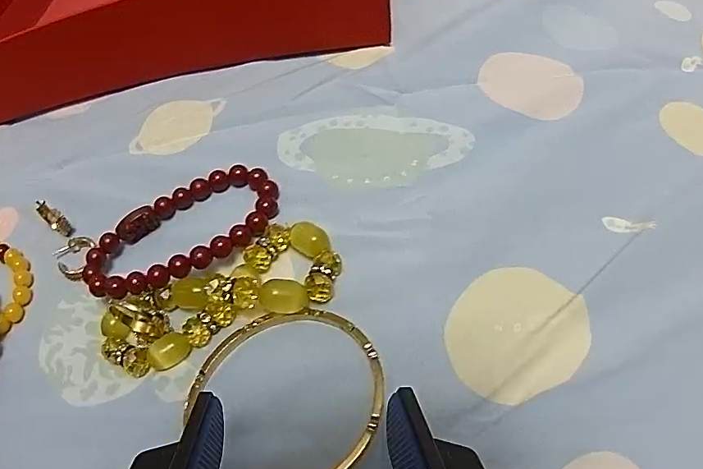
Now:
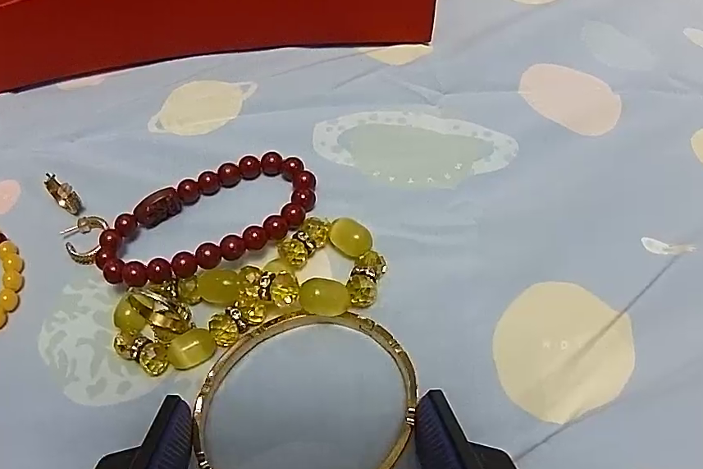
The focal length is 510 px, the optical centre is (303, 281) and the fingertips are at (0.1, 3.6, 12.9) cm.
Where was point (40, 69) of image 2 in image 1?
[31, 101]
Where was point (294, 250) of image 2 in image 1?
[256, 256]
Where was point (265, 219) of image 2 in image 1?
[230, 229]
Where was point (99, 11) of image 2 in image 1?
[77, 44]
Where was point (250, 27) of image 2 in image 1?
[221, 45]
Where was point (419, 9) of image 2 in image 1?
[376, 13]
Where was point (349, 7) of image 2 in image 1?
[308, 18]
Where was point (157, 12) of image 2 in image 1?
[130, 41]
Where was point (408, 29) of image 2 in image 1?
[366, 32]
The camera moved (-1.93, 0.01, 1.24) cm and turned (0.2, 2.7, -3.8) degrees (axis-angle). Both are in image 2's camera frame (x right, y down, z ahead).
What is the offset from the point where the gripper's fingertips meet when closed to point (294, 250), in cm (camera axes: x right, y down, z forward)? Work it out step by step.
Match in image 1: (256, 256)
Lens distortion: small
Without the rotation = (256, 256) rotated by (-0.2, -2.7, 3.8) degrees = (233, 254)
Parallax in x = 233 - 294 = -61 px
Pixels from centre = 233 - 303 = -70 px
Depth = (focal length * move right - pixels from centre * move ahead) / parallax = (510 * (-1.93) - (-70) * 1.24) / (-61) = (-984.3 - (-86.8)) / (-61) = -897.5 / (-61) = 14.7 cm
Right of the camera = (x - centre x) * depth / focal length = (294 - 303) * 14.7 / 510 = -0.3 cm
Down from the camera = (y - centre y) * depth / focal length = (250 - 281) * 14.7 / 510 = -0.9 cm
From the fingertips = (right, down, depth) - fingertips = (-0.3, -0.9, 14.7) - (0.1, 3.6, 12.9) = (-0.4, -4.5, 1.8) cm
Between the fingers? no
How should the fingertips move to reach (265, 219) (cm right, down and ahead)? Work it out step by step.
Match in image 1: (230, 229)
Lens distortion: small
Without the rotation = (230, 229) rotated by (-0.2, -2.7, 3.8) degrees = (209, 225)
Parallax in x = 209 - 265 = -56 px
Pixels from centre = 209 - 303 = -94 px
Depth = (focal length * move right - pixels from centre * move ahead) / parallax = (510 * (-1.93) - (-94) * 1.24) / (-56) = (-984.3 - (-116.56)) / (-56) = -867.74 / (-56) = 15.5 cm
Right of the camera = (x - centre x) * depth / focal length = (265 - 303) * 15.5 / 510 = -1.2 cm
Down from the camera = (y - centre y) * depth / focal length = (219 - 281) * 15.5 / 510 = -1.9 cm
From the fingertips = (right, down, depth) - fingertips = (-1.2, -1.9, 15.5) - (0.1, 3.6, 12.9) = (-1.3, -5.5, 2.6) cm
Between the fingers? no
